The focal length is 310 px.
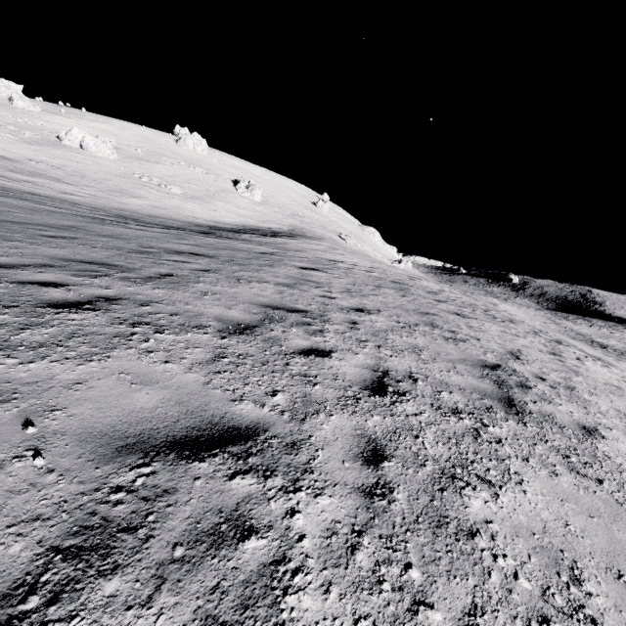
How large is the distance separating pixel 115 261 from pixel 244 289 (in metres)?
2.90

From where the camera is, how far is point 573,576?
206 cm

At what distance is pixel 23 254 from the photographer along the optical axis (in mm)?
5934

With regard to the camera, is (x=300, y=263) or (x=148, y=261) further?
(x=300, y=263)

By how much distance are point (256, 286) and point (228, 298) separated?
66.3 inches

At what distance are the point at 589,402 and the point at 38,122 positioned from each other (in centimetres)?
6981

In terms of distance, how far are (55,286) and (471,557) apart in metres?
5.84

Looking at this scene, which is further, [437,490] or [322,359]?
[322,359]

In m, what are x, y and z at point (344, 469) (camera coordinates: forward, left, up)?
(2.44, -0.25, -1.21)

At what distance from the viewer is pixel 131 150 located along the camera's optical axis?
53.6 meters

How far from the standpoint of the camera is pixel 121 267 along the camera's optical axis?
6.56 metres

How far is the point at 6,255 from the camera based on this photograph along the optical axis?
18.4 feet

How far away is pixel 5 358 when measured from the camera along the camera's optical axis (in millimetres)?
2668

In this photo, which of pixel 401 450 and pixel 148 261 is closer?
pixel 401 450

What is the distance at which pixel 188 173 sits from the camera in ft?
182

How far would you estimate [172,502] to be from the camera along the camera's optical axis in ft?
5.93

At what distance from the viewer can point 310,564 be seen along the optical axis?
5.52 feet

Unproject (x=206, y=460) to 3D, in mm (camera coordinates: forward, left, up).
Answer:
(2162, 733, -1017)

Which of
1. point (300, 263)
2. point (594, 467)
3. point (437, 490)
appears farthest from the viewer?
point (300, 263)

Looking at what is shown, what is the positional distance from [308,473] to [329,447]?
0.38 meters

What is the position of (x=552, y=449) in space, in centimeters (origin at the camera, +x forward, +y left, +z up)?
(365, -279, -159)

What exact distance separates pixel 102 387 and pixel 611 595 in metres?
3.89

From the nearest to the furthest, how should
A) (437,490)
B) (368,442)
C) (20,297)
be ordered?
(437,490)
(368,442)
(20,297)
